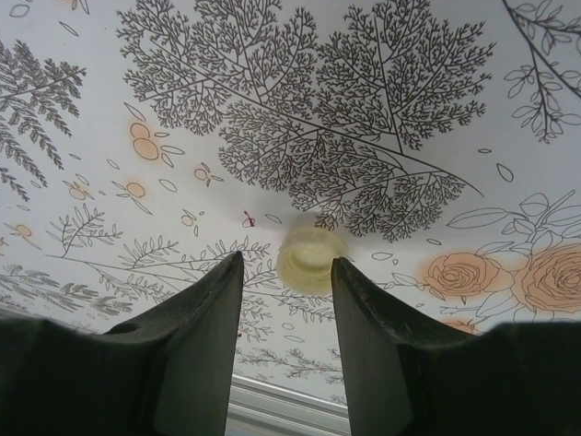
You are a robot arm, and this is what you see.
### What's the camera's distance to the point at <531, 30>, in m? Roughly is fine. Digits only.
0.10

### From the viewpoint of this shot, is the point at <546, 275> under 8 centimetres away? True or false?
False.

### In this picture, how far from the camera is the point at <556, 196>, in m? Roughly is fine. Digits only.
0.12

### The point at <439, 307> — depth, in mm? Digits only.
168

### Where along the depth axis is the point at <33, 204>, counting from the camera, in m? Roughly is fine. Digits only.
0.19

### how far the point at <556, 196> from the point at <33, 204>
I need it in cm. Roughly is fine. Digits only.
23

